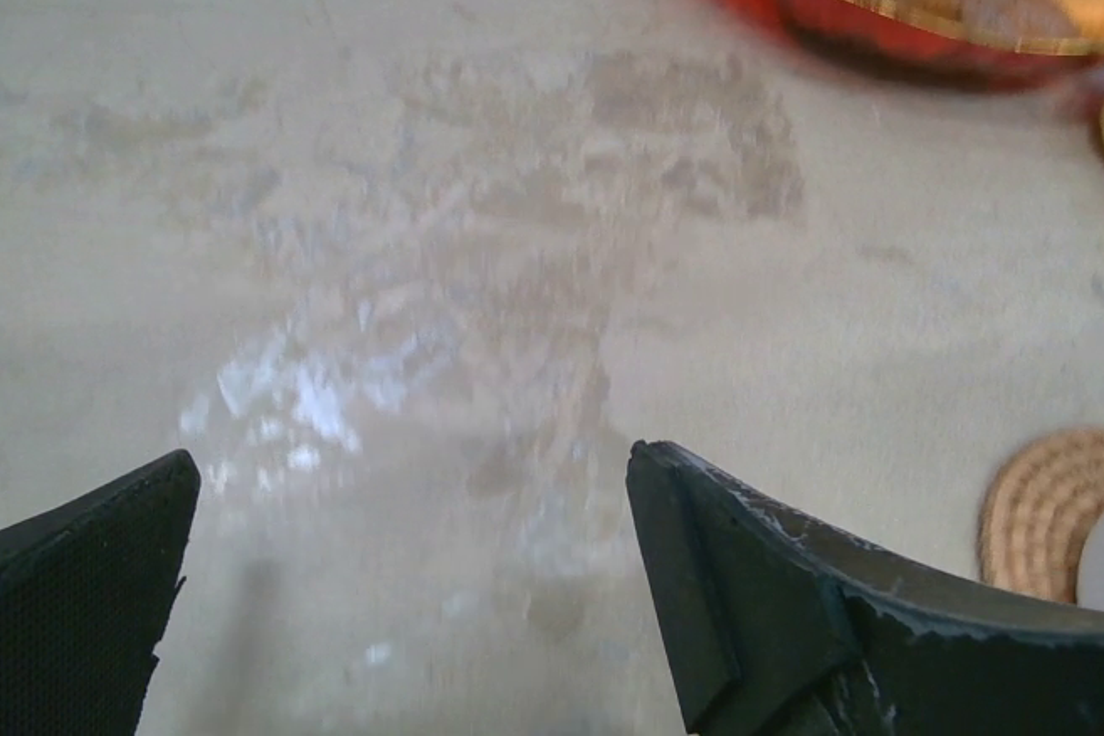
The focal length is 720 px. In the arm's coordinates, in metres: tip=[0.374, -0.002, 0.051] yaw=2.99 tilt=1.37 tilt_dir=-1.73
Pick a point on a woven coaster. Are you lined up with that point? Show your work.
Woven coaster: at (1086, 466)
Where the gripper would land if lowered straight down: (423, 521)
Error right in the picture ≈ 0.183 m
Error up in the picture ≈ 0.017 m
Picture right, in the arm's axes = (cos(yaw), sin(yaw)) = (cos(2.99), sin(2.99)) = (-0.989, 0.151)
Picture up, in the arm's axes = (-sin(yaw), cos(yaw)) = (-0.151, -0.989)
Move = error right × picture right + error up × picture up = 0.183 × (-0.989, 0.151) + 0.017 × (-0.151, -0.989) = (-0.184, 0.011) m
Target = tip + move = (0.374, -0.002) + (-0.184, 0.011) = (0.190, 0.009) m
Distance to move = √((-0.184)² + 0.011²) = 0.184 m
Lined up (within 0.02 m)? 0.184 ≥ 0.02, so no
